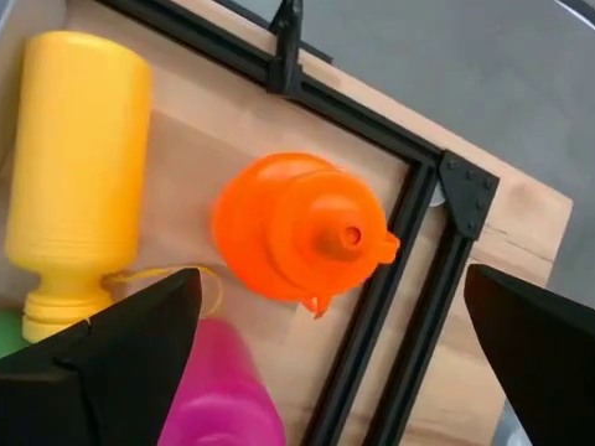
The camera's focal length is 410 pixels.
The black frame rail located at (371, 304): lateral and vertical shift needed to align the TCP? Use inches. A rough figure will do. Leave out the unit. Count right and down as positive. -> [2, 5]
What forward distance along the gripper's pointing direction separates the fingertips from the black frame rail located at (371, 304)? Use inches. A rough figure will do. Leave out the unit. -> 7
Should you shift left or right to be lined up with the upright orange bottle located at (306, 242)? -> left
